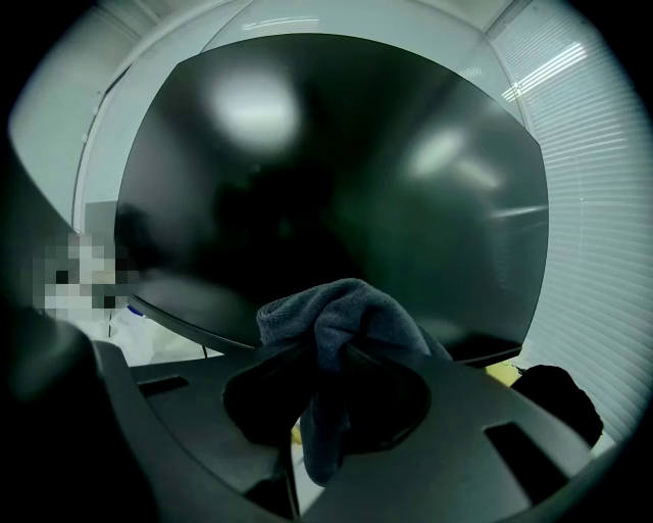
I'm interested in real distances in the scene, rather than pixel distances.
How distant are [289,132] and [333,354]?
0.155m

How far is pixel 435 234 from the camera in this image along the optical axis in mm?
102

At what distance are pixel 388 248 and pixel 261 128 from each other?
0.427 ft

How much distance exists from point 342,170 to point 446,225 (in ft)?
0.291

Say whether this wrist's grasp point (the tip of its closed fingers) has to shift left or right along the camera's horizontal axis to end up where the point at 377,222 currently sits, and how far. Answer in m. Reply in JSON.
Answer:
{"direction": "right", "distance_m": 0.040}

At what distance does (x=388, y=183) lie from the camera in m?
0.095

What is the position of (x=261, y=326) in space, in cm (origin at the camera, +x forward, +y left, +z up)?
(9.2, 4.4, -4.4)

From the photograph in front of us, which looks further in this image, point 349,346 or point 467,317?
point 467,317

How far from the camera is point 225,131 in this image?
89 millimetres

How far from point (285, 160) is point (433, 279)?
14.0 cm

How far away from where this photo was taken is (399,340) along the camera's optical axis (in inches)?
3.16

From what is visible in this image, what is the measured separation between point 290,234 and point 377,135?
0.096m

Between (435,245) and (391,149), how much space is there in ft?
0.257

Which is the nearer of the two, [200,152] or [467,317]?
[200,152]

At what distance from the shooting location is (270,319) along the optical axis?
3.65 inches

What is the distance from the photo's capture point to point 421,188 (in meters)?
0.097

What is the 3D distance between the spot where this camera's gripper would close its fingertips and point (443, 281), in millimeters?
106

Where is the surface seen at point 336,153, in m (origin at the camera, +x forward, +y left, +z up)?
(0.094, -0.005, 0.073)

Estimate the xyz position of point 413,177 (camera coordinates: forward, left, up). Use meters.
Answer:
(0.096, -0.062, 0.060)

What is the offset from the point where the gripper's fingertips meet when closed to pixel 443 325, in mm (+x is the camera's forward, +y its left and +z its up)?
(6, -110, -6)

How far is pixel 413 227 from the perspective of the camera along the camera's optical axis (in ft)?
0.331

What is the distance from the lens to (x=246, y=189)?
3.79 inches

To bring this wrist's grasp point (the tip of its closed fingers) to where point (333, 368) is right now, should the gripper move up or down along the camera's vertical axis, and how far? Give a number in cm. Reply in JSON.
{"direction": "down", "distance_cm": 1.9}

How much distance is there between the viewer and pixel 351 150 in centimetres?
9.3
